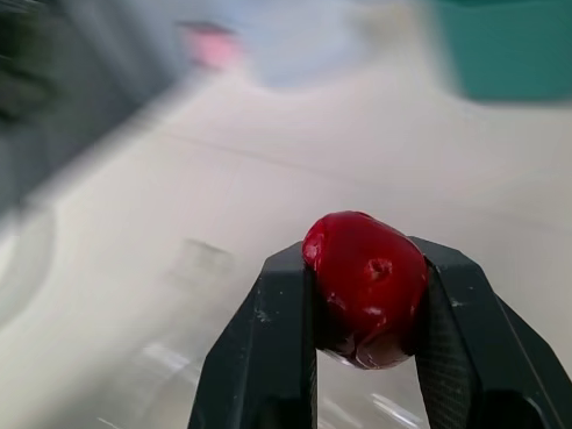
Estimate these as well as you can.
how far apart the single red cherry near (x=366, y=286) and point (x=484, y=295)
1.8 cm.
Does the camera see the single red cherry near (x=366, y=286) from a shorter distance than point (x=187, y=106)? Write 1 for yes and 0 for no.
1
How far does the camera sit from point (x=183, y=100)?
79.5 cm.
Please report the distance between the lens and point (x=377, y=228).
7.9 cm.
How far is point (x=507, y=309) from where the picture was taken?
6.4 cm.
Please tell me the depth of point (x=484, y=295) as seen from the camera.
6.6 cm.
